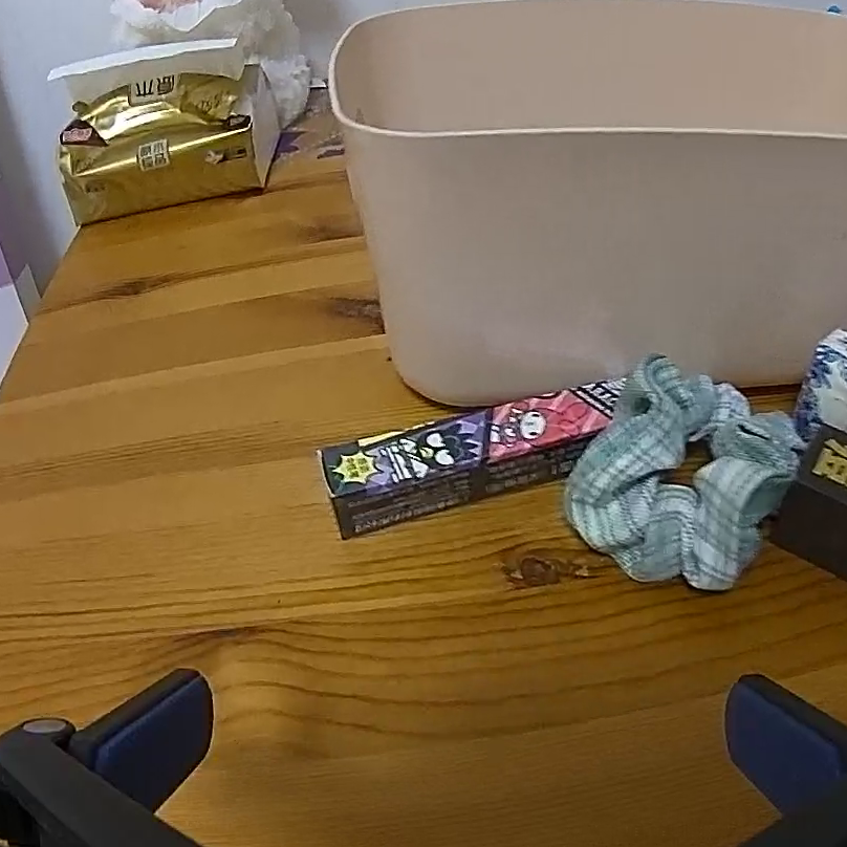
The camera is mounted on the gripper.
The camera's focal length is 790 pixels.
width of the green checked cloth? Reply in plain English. I'd say 2.2 inches.
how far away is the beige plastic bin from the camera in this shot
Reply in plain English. About 8.6 inches from the camera.
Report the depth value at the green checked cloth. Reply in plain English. About 9.0 inches from the camera.
